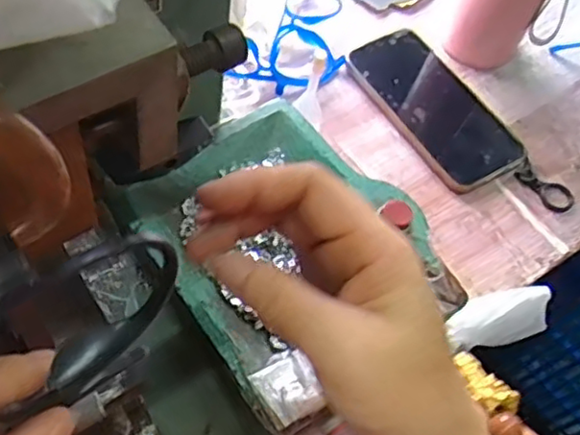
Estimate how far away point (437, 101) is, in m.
0.540
